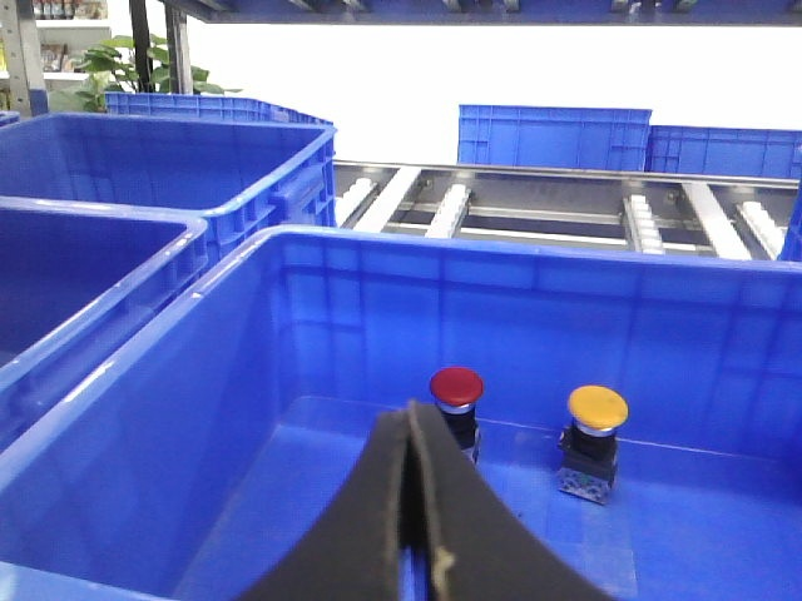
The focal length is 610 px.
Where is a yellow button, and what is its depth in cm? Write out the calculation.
Location: (599, 407)
Opposite edges: (568, 407), (627, 407)
Size in the image = 627 - 568 = 59 px
Physical size ≈ 3.7 cm
Depth = focal length × physical size / size in the image = 610 × 3.7 / 59 = 38.3 cm
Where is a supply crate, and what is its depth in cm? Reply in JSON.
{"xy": [202, 450], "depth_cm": 39.0}
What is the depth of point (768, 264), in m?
0.40
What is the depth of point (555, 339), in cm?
45.0
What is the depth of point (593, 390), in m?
0.41
